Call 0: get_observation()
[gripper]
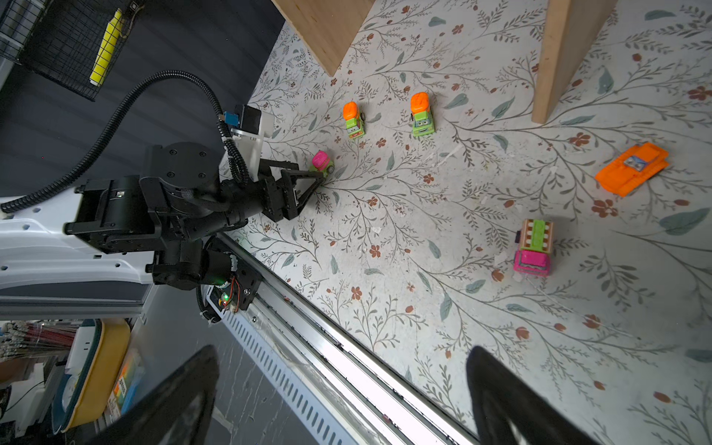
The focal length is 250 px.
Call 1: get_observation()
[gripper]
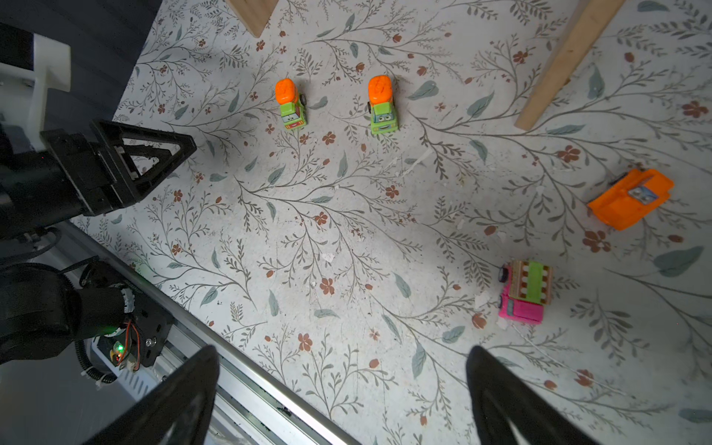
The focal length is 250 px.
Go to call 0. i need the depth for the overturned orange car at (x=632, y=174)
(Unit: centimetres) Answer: 22.7 centimeters.
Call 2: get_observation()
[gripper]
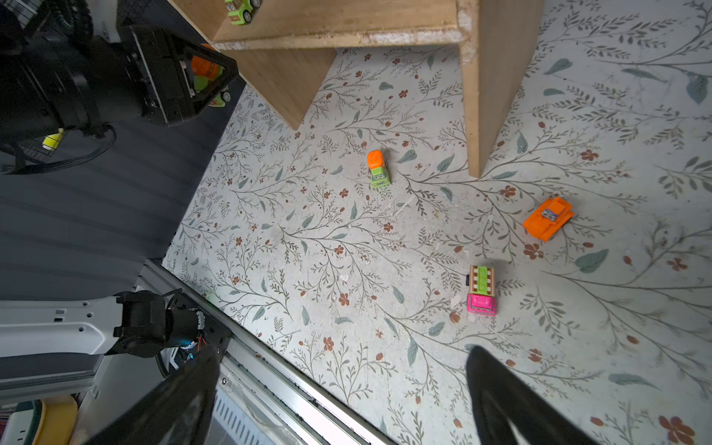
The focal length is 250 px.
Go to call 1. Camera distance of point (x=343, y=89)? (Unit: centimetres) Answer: 32.0 centimeters.
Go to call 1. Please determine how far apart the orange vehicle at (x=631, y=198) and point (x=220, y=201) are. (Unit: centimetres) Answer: 42.8 centimeters.
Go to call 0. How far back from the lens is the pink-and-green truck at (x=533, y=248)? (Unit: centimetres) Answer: 24.4 centimeters.
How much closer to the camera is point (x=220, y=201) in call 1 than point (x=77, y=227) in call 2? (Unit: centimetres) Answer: 20.7 centimeters.
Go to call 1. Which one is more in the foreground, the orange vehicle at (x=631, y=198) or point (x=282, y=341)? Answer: The orange vehicle at (x=631, y=198).
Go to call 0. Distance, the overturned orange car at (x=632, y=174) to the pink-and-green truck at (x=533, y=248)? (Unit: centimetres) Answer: 10.2 centimeters.
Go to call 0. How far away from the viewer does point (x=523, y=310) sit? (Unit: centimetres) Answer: 26.1 centimeters.
